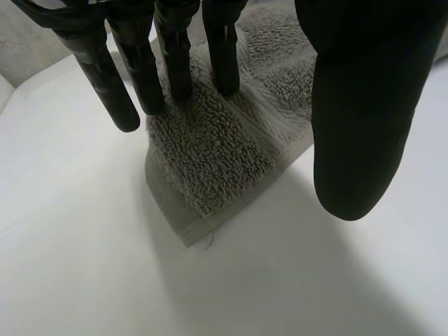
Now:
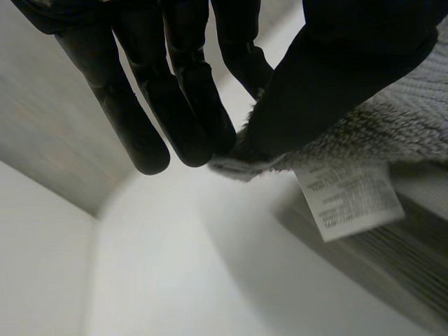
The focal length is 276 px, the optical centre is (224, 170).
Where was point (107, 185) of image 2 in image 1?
[33, 62]
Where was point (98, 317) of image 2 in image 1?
out of view
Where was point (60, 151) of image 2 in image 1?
out of view
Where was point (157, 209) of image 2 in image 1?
[69, 83]
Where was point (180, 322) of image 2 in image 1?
[52, 137]
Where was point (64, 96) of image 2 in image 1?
out of view
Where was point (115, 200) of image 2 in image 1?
[38, 77]
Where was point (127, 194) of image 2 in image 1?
[49, 73]
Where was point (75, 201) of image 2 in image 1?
out of view
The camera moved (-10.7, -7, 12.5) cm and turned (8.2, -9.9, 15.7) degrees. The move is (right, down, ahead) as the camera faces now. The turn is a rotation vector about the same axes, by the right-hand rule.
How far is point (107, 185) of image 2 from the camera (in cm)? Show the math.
In image 1: (33, 62)
Lens distortion: small
Without the rotation = (33, 62) rotated by (-8.2, 9.9, -15.7) degrees = (87, 155)
Shift in y = 155 − 185 = -30 px
Pixels from centre = 155 − 170 = -15 px
Depth = (focal length × move down − pixels from centre × move ahead) / shift = (276 × (-7) − (-15) × 12.5) / (-30) = (-1932 − (-187.5)) / (-30) = -1744.5 / (-30) = 58.1 cm
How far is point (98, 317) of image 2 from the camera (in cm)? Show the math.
In image 1: out of view, so can't triangulate
Depth ≈ 32.3 cm
